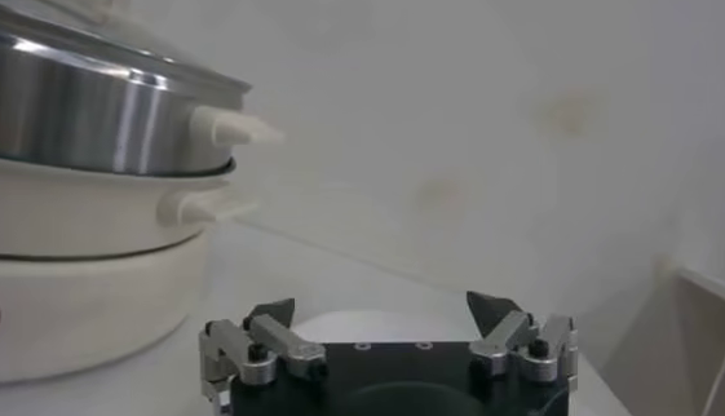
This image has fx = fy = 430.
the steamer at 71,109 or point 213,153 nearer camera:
steamer at 71,109
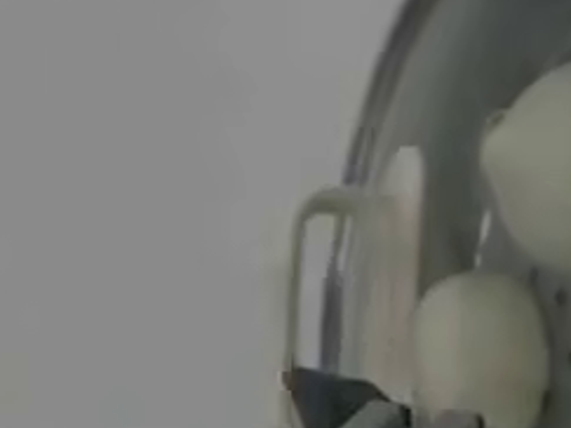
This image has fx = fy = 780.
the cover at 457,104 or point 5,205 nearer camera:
cover at 457,104
